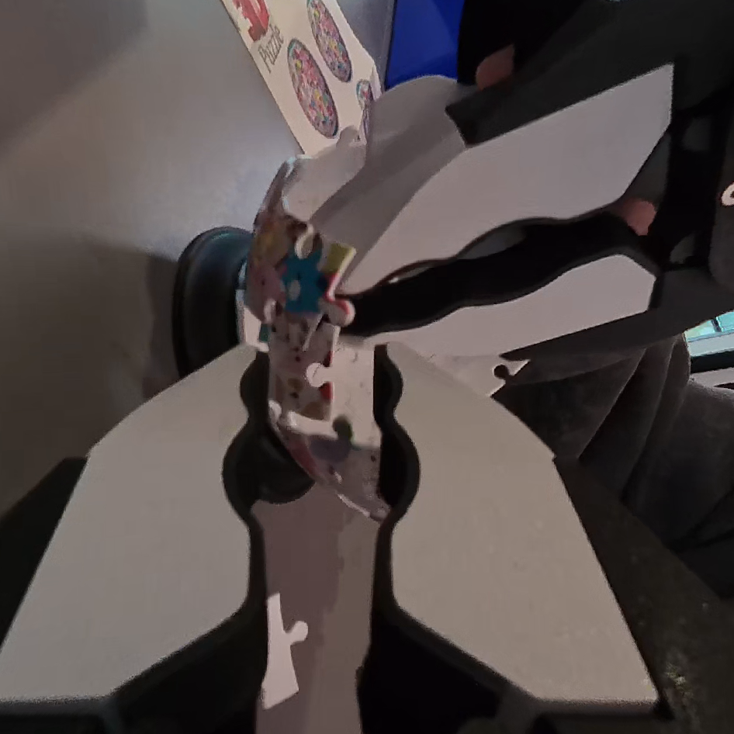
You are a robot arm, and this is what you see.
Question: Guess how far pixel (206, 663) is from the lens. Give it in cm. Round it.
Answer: Pixel (206, 663) sits about 6 centimetres away.

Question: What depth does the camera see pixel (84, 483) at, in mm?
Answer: Roughly 86 millimetres from the viewpoint.

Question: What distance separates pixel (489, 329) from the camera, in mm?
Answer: 162 millimetres.

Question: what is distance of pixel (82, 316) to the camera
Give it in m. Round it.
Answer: Maybe 0.14 metres.

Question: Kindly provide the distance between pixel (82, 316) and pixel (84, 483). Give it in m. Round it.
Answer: I'd say 0.06 metres.

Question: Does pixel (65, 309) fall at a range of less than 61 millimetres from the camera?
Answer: no

